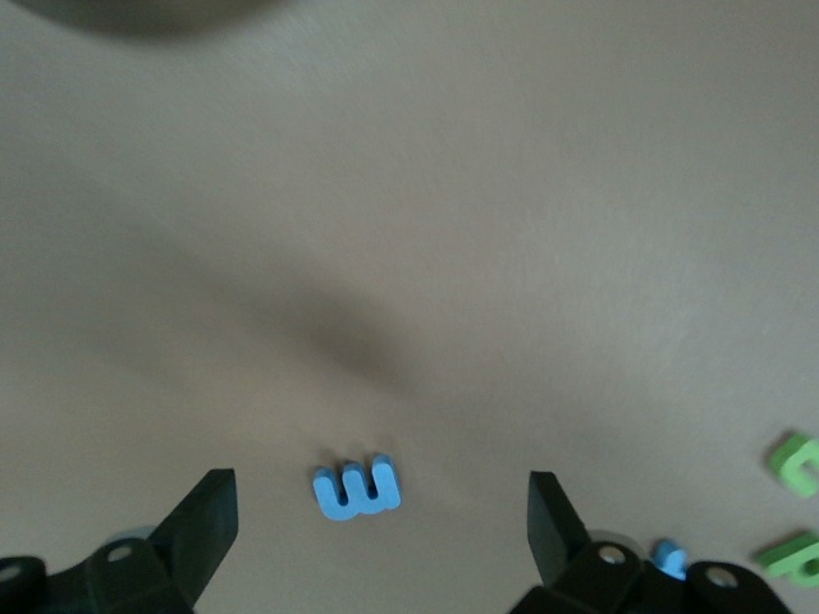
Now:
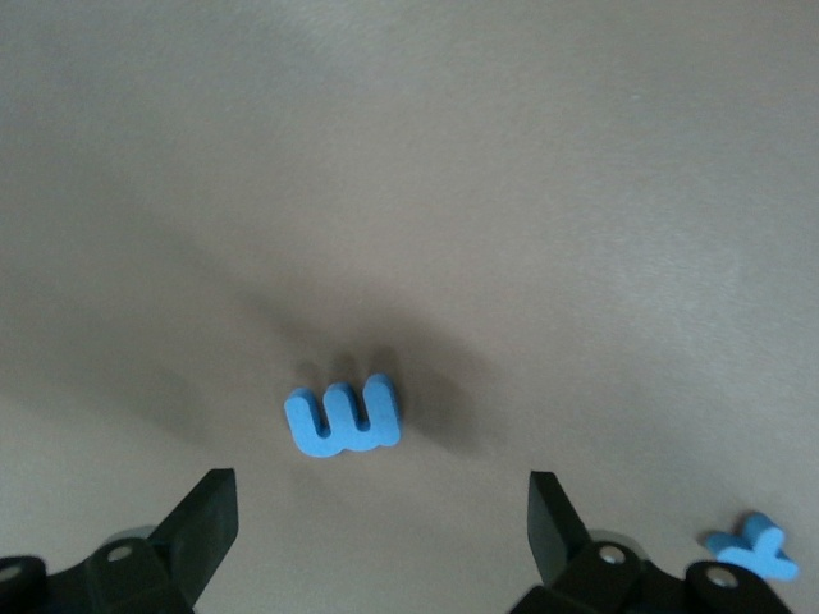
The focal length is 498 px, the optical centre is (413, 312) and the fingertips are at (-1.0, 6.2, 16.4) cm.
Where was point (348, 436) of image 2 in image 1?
[362, 503]
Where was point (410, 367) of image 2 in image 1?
[406, 448]
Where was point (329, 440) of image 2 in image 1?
[347, 507]
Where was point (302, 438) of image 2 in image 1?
[327, 506]
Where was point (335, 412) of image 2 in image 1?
[351, 485]
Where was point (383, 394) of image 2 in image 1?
[386, 470]
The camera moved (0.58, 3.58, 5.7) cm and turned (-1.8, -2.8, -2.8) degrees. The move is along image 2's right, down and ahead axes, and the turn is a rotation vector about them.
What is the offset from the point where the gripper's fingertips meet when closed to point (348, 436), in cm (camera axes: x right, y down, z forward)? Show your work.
Same point in image 1: (362, 503)
Lens distortion: small
Corrected for the turn = (362, 503) rotated by (1.8, 2.8, 2.8) degrees = (378, 482)
Disparity in y = 482 - 436 = 46 px
Pixels from centre = 482 - 312 = 170 px
Depth = (focal length * move down - pixels from centre * move ahead) / disparity = (498 * 3.58 - 170 * 5.7) / 46 = (1782.84 - 969) / 46 = 813.84 / 46 = 17.7 cm
Right of the camera = (x - centre x) * depth / focal length = (348 - 413) * 17.7 / 498 = -2.3 cm
Down from the camera = (y - centre y) * depth / focal length = (436 - 312) * 17.7 / 498 = 4.4 cm
Offset = (right, down, depth) - fingertips = (-2.3, 4.4, 17.7) - (-1.0, 6.2, 16.4) = (-1.3, -1.8, 1.3) cm
Is that point where the fingertips would close? maybe
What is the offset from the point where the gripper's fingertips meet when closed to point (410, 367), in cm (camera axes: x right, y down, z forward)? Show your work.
Same point in image 1: (406, 448)
Lens distortion: small
Corrected for the turn = (406, 448) rotated by (1.8, 2.8, 2.8) degrees = (424, 431)
Disparity in y = 431 - 367 = 64 px
Pixels from centre = 431 - 312 = 119 px
Depth = (focal length * move down - pixels from centre * move ahead) / disparity = (498 * 3.58 - 119 * 5.7) / 64 = (1782.84 - 678.3) / 64 = 1104.54 / 64 = 17.3 cm
Right of the camera = (x - centre x) * depth / focal length = (410 - 413) * 17.3 / 498 = -0.1 cm
Down from the camera = (y - centre y) * depth / focal length = (367 - 312) * 17.3 / 498 = 1.9 cm
Offset = (right, down, depth) - fingertips = (-0.1, 1.9, 17.3) - (-1.0, 6.2, 16.4) = (0.9, -4.3, 0.9) cm
Is that point where the fingertips would close? no
